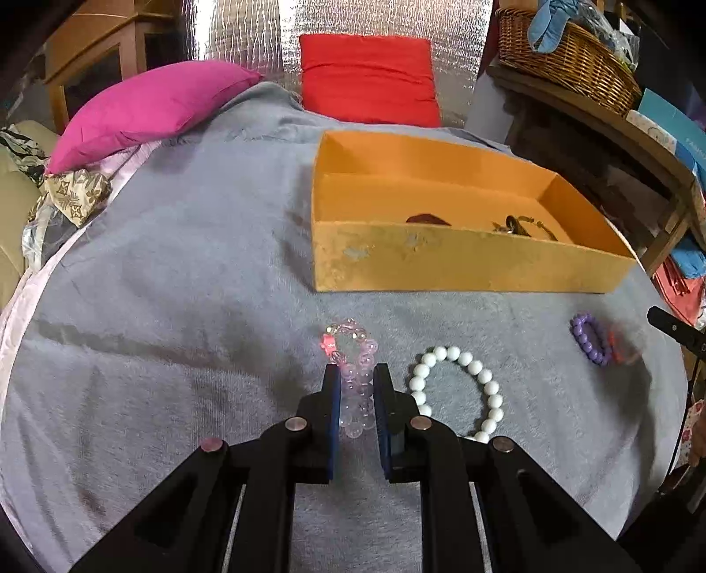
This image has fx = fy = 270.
camera depth of the point at (229, 122) (inches) = 14.8
camera depth of the point at (280, 197) (inches) = 11.2
camera depth of the point at (362, 233) (inches) = 6.2
camera depth of the point at (154, 213) (inches) = 10.4
camera depth of the point at (329, 508) (inches) = 4.4
camera depth of the point at (272, 239) (inches) = 9.3
